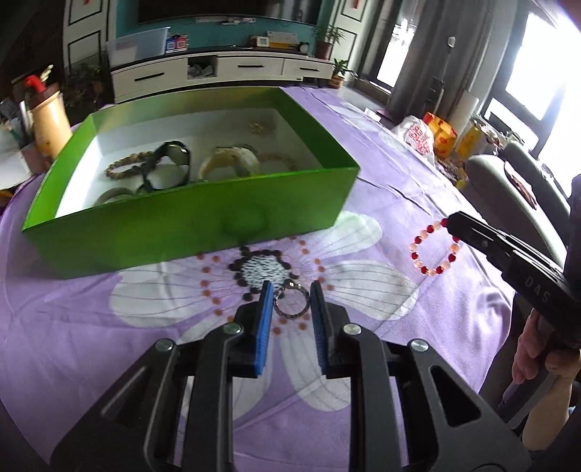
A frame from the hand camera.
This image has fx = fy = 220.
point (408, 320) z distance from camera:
6.6 inches
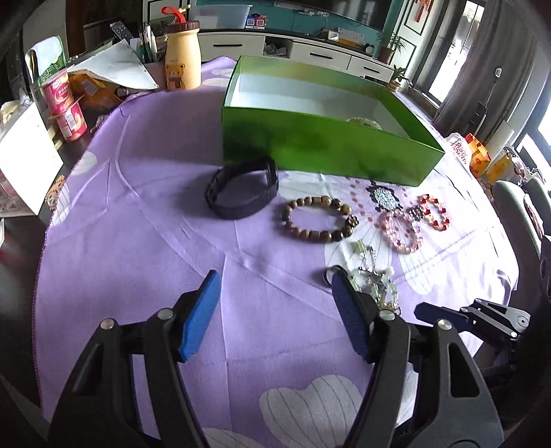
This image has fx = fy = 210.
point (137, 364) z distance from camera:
4.1 inches
